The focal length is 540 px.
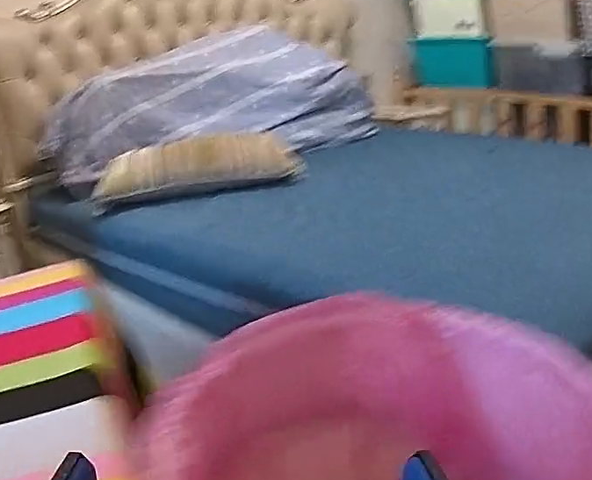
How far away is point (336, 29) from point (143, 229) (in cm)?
209.3

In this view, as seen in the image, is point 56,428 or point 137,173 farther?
point 137,173

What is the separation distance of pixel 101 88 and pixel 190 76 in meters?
0.31

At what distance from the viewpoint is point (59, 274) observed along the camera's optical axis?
0.55 meters

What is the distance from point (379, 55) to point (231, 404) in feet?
10.66

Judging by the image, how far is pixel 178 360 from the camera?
1.07m

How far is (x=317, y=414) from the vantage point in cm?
31.6

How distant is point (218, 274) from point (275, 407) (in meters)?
0.66

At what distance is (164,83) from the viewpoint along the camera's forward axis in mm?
1773

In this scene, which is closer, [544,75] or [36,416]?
[36,416]

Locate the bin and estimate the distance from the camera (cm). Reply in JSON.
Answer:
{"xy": [386, 451], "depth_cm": 34.4}

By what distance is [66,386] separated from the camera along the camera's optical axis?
32.7cm

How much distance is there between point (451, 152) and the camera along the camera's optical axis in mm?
1741

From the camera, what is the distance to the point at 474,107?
3115 millimetres

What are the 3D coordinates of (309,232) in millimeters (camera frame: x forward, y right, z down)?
(1009, 25, -15)

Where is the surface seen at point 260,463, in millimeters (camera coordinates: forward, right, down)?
(295, -20, 129)

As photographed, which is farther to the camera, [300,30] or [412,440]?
[300,30]

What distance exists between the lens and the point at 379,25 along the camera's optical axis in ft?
10.50
